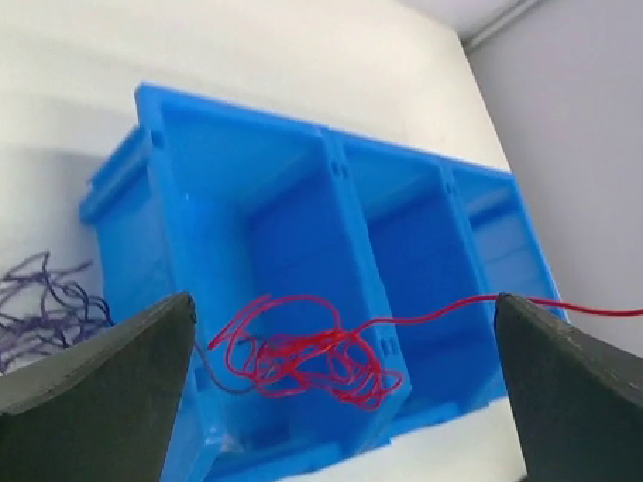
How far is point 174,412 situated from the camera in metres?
0.134

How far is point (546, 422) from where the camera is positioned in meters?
0.109

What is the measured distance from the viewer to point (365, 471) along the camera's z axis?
0.467 meters

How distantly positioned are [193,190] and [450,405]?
288mm

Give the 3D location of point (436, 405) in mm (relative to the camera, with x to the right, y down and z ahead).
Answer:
(102, 145, 485)

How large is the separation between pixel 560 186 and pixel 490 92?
226 millimetres

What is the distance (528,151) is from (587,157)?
10.4 centimetres

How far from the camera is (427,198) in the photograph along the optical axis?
52.7 cm

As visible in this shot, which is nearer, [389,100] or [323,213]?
[323,213]

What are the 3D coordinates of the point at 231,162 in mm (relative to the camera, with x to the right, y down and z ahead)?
(-65, -57, 410)

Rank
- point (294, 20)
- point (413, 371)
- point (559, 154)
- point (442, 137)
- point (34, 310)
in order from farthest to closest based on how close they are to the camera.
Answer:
point (559, 154) → point (442, 137) → point (294, 20) → point (413, 371) → point (34, 310)

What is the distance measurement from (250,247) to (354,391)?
15.2 cm

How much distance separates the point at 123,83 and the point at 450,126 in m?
0.521

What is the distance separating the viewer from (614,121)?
0.859m

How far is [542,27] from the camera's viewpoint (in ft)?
3.088

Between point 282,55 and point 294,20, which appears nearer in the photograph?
point 282,55

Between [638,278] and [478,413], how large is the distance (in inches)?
16.36

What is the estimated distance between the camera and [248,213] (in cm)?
47.2

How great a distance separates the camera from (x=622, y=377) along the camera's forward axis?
0.277 ft

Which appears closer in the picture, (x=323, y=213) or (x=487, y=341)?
(x=323, y=213)

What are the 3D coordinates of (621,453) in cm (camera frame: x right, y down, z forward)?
(4.4, 3.1, 7.8)

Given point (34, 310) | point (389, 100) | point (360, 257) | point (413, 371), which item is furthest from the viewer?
point (389, 100)

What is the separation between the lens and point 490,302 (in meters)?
0.485
